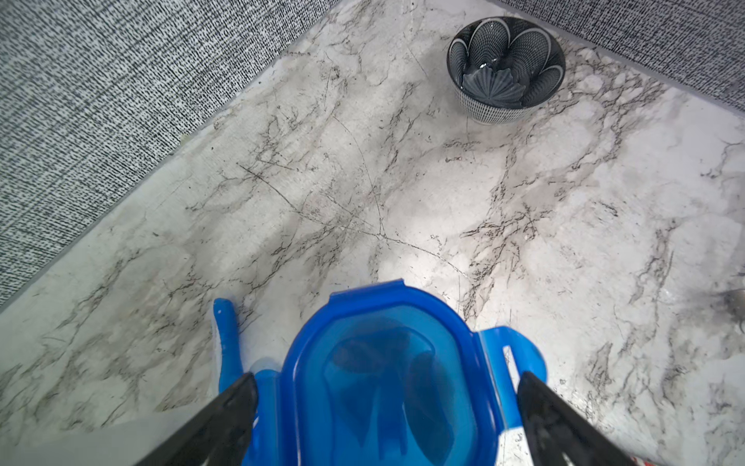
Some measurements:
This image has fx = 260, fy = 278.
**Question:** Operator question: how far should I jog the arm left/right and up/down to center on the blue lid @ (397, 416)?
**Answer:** Right 0.3 inches, then down 0.8 inches

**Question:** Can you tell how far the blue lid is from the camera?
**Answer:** Around 4.1 inches

